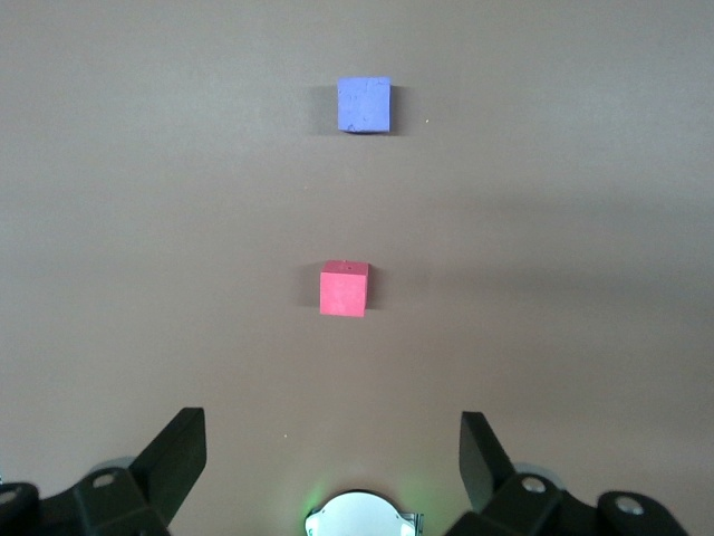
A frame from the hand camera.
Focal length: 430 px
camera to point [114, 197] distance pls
Approximately 61.9 cm.

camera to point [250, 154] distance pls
Approximately 58.8 cm.

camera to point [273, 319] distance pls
Approximately 65.6 cm.

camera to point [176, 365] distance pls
Approximately 69.0 cm.

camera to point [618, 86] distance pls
Approximately 53.4 cm.

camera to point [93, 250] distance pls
Approximately 64.4 cm.

